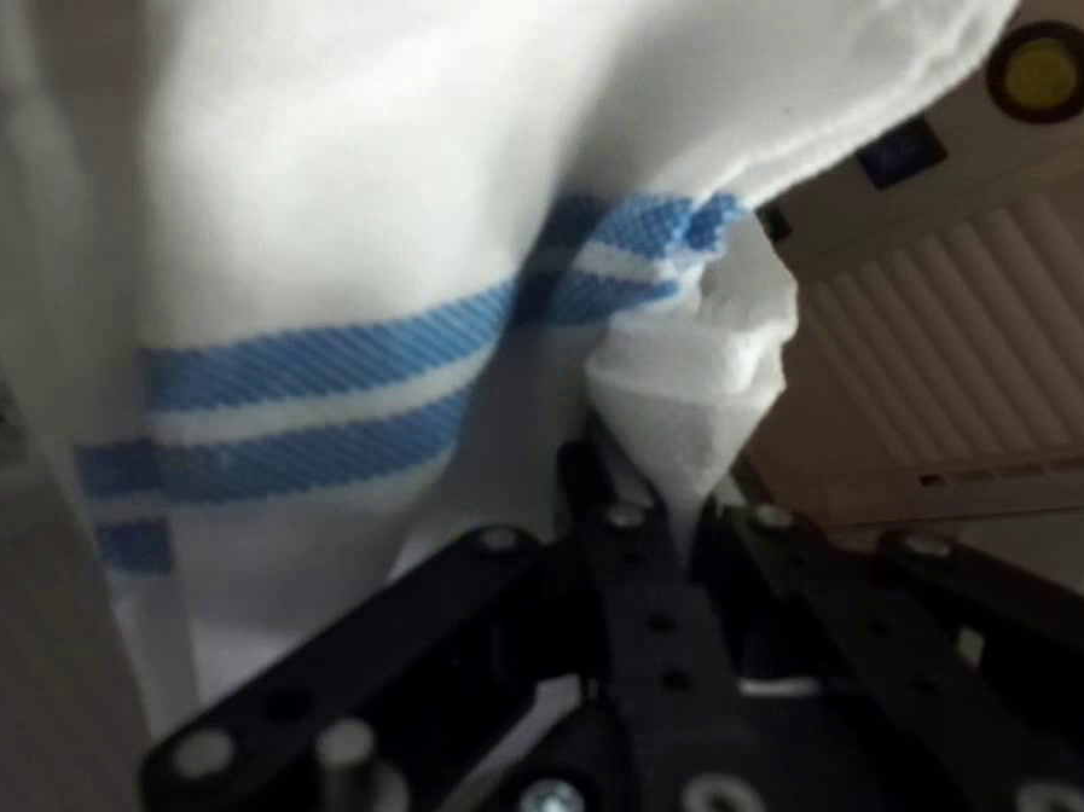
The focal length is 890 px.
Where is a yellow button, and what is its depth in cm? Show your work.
Position in the image: (1041, 79)
Opposite edges: (1022, 45), (1057, 107)
Size in the image = √((1057 - 1022)² + (107 - 45)²) = 71 px
Actual size ≈ 1.6 cm
Depth = focal length × actual size / size in the image = 890 × 1.6 / 71 = 20.1 cm
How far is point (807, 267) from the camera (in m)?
0.271
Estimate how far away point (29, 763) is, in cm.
28.7
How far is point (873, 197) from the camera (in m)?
0.241
